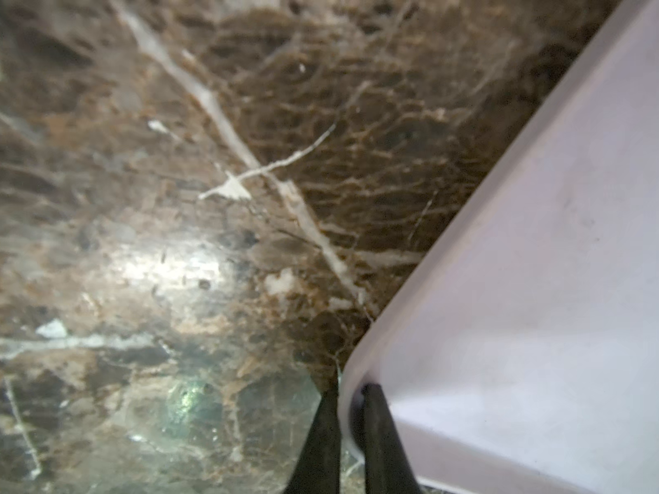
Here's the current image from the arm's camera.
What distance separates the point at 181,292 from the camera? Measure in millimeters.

About 76mm.

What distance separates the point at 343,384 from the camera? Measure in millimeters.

About 83mm.

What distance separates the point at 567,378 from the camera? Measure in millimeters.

About 97mm.

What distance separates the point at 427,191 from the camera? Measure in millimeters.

About 67mm.

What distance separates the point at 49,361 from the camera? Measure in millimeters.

About 83mm.

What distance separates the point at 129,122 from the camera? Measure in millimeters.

About 59mm.

